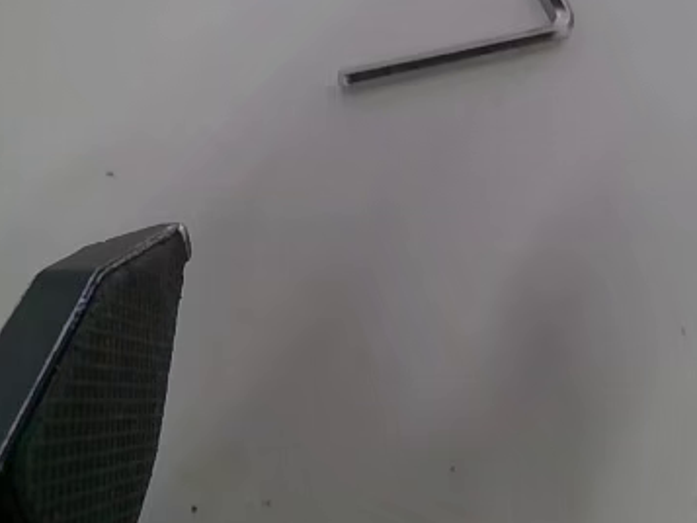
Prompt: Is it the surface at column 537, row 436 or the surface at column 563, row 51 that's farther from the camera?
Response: surface at column 563, row 51

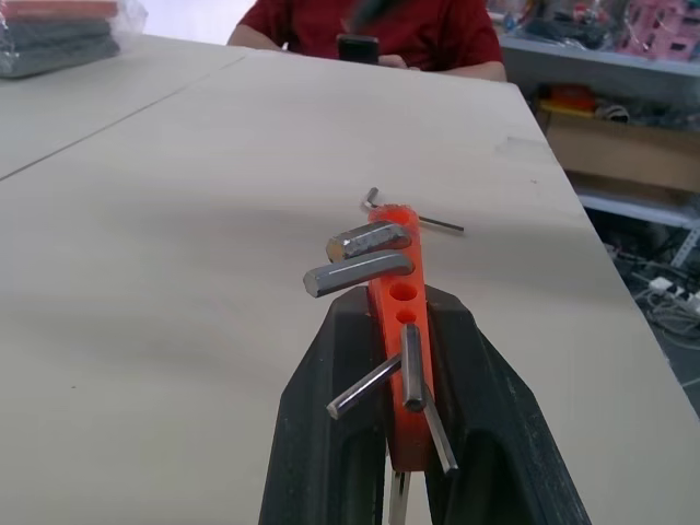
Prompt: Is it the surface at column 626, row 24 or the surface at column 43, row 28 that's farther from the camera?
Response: surface at column 626, row 24

